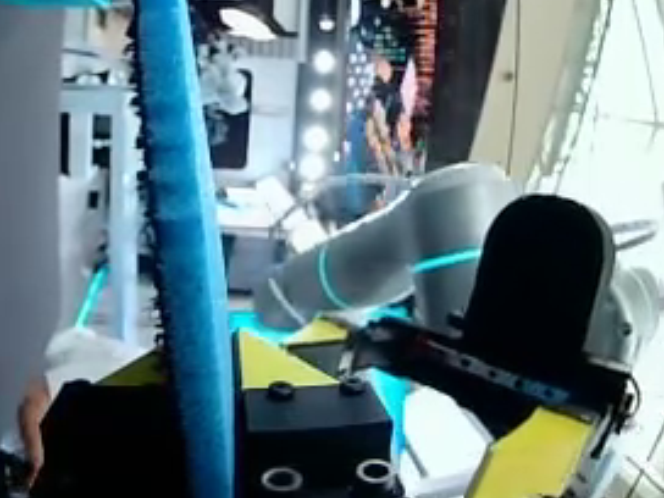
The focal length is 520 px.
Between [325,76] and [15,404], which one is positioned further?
[325,76]

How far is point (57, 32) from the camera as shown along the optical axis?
808mm

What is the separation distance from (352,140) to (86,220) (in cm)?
353.6

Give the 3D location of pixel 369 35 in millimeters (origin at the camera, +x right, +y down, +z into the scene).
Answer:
(540, -2620, 6068)

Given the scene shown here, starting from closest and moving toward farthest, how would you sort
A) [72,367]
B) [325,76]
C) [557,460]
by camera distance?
[557,460] → [72,367] → [325,76]

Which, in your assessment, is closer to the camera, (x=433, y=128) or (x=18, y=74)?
(x=18, y=74)

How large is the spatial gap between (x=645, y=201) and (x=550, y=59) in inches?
73.91

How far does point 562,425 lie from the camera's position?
14.6 cm

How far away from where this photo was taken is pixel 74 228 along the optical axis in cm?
404.5

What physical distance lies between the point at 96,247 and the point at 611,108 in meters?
5.329

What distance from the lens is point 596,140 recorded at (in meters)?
4.877

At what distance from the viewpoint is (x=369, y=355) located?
9.32 inches

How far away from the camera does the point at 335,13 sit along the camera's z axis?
19.603 feet

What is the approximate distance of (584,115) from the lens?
5.004m

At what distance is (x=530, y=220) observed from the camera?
23.5 cm

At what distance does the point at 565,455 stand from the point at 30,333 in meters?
0.899

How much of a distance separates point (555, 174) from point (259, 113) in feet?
12.288

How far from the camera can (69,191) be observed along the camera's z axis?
377.8cm

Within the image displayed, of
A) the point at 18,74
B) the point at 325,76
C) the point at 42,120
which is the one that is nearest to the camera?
the point at 18,74

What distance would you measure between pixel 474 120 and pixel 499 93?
1.884 feet

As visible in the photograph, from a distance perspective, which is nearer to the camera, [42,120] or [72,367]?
[42,120]

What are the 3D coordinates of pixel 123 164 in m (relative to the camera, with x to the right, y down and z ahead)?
(-0.852, -0.331, 1.974)

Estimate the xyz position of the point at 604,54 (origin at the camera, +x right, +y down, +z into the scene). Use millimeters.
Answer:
(2990, -1817, 4677)
